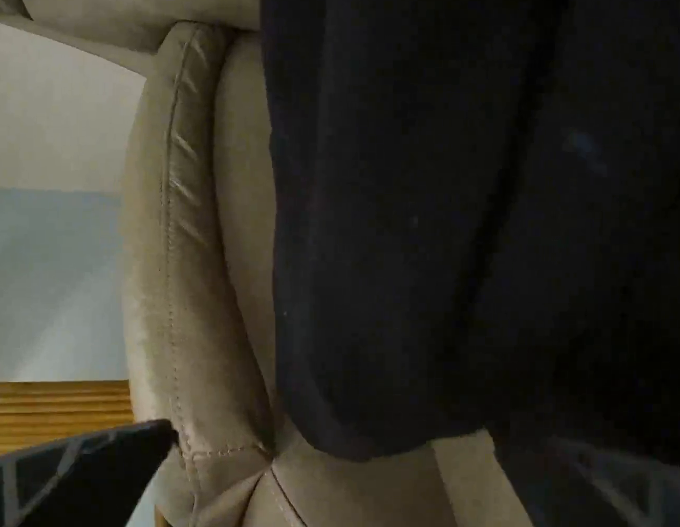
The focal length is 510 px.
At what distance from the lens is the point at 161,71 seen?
1.414ft

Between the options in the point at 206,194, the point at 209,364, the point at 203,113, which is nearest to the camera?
the point at 209,364

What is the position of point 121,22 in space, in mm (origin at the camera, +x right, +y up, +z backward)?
(-221, 247, -500)

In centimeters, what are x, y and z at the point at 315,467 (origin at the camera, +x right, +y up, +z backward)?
(-1.2, -10.2, -24.9)

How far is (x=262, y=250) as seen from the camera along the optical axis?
1.079ft

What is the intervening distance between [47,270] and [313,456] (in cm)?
122.0

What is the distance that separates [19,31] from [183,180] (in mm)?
1007

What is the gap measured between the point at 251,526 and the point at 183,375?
0.10 metres

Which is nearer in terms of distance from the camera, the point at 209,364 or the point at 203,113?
the point at 209,364

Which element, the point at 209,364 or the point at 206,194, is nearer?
the point at 209,364

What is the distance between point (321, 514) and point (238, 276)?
147 millimetres

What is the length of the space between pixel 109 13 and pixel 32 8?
0.12 meters

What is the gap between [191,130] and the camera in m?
0.38

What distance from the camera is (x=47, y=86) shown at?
114.1 cm

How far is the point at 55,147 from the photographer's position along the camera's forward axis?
1281 mm

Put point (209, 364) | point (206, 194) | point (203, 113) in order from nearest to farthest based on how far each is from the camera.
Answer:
point (209, 364), point (206, 194), point (203, 113)

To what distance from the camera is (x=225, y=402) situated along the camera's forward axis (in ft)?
0.79

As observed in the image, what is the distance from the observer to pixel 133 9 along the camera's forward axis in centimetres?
47.2

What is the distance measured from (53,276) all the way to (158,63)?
979mm

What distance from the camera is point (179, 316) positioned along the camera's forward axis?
26.5 centimetres

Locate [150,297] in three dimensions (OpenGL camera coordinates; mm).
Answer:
(-105, -18, -279)

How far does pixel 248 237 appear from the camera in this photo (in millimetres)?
335
